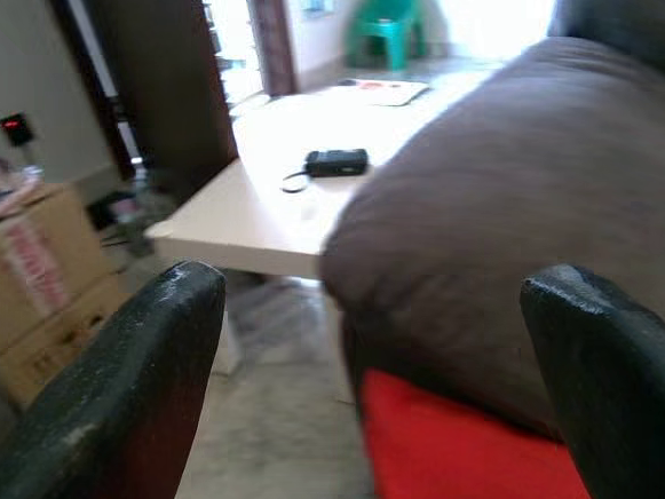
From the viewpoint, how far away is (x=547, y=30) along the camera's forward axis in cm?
71.3

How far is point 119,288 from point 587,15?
0.908 meters

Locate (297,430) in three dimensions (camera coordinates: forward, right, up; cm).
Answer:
(83.3, -6.5, -33.2)

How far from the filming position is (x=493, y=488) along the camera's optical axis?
25.9 cm

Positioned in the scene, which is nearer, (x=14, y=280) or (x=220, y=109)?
(x=14, y=280)

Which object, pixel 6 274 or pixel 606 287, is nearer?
pixel 606 287

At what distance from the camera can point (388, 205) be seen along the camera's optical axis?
12.26 inches

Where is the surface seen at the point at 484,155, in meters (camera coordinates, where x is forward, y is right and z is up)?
(0.328, 0.109, 0.067)

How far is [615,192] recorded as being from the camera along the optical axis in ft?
1.048

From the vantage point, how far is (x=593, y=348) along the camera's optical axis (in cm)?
7.3

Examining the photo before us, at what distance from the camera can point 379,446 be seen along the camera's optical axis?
0.298 meters

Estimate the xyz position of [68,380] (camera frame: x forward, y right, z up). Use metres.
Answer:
(0.061, -0.035, -0.017)

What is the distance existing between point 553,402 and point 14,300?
0.867m

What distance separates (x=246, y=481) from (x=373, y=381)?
56.4 centimetres

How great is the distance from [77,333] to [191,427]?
881 millimetres

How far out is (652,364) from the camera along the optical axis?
0.062 meters

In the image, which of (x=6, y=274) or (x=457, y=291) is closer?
(x=457, y=291)

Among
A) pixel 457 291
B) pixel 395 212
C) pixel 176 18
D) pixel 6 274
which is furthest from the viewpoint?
pixel 176 18

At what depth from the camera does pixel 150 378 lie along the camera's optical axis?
64 mm

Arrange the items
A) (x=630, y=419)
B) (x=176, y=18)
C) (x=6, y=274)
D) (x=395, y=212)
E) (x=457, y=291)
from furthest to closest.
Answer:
1. (x=176, y=18)
2. (x=6, y=274)
3. (x=395, y=212)
4. (x=457, y=291)
5. (x=630, y=419)

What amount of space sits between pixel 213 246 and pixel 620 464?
28.25 inches

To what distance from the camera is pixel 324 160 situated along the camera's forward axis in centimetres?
86.6

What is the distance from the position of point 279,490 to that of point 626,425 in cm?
80.4
